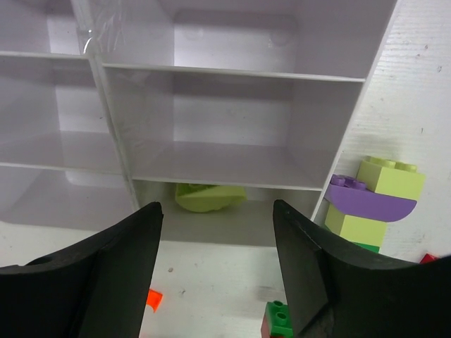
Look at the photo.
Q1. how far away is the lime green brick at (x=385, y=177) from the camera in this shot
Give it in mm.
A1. 190 mm

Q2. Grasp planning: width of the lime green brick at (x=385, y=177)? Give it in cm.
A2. 2.4 cm

